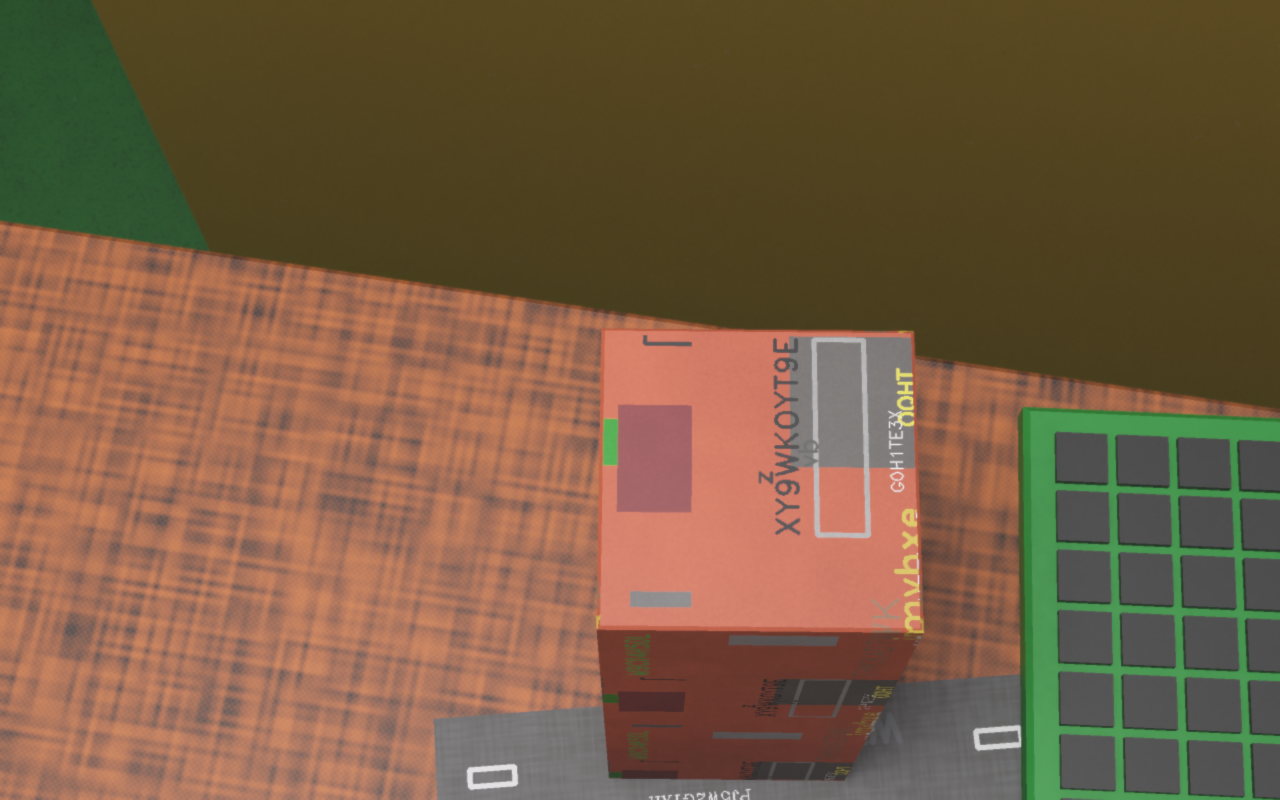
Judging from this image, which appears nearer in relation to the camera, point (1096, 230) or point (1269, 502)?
point (1269, 502)

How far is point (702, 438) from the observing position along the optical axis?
494mm

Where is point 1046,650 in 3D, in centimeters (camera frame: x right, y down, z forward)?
(12.3, 7.6, 66.7)

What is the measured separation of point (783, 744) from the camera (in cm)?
61.0

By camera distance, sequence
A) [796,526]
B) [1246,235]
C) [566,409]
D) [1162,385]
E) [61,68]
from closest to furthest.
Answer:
[796,526]
[566,409]
[1246,235]
[1162,385]
[61,68]

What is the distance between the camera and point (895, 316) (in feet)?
4.00

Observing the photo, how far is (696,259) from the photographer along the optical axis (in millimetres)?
1188

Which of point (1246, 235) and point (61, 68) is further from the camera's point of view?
point (61, 68)

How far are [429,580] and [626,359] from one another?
21.0cm

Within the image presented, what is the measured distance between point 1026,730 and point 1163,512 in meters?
0.08

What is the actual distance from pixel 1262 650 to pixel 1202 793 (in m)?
0.05

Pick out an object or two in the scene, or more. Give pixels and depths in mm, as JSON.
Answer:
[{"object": "box", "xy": [754, 548], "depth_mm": 485}]

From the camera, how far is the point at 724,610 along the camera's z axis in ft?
1.58

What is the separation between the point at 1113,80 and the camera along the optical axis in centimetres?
93.3

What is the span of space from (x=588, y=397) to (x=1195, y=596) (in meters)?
0.20

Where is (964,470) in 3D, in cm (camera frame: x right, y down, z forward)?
(10.3, 2.2, 70.1)

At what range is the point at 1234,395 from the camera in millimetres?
1251

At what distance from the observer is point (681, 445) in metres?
0.49
